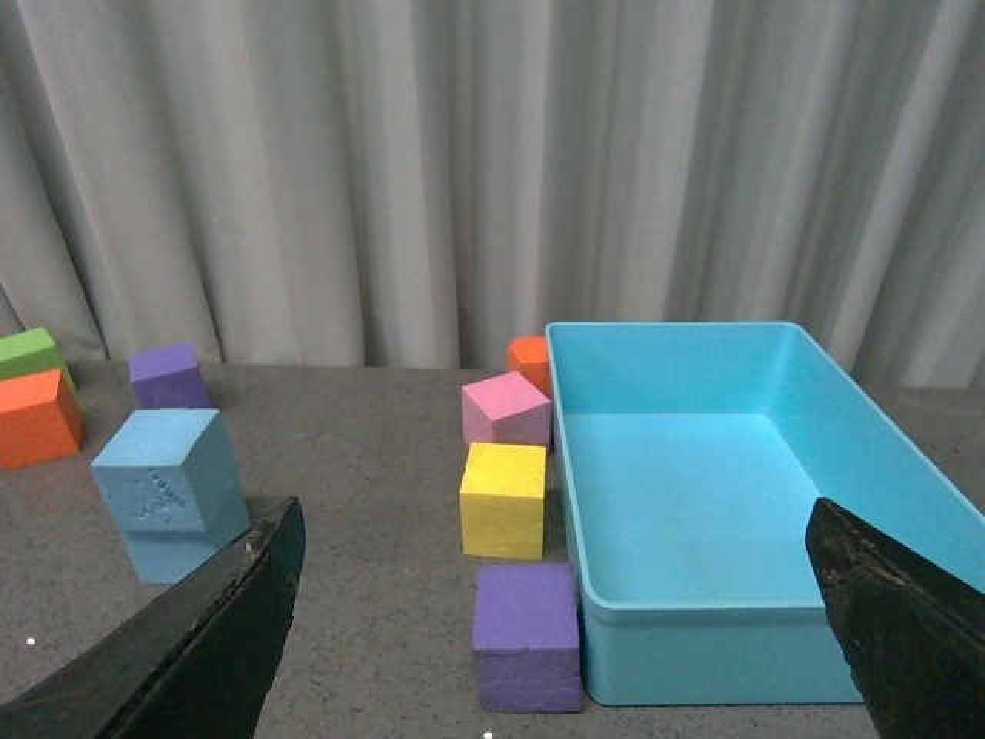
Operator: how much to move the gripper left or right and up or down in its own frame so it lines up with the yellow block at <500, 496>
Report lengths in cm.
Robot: Move 0.4 cm left and 21.7 cm down.
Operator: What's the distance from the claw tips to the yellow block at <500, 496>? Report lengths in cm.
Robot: Estimated at 33.4 cm.
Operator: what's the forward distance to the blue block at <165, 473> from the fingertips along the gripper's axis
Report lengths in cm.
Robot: The blue block at <165, 473> is 22.7 cm ahead.
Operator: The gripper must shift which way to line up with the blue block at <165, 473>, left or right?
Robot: Left!
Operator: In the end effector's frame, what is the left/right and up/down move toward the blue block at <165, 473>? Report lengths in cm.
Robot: The gripper should go 21.6 cm left and 17.6 cm down.
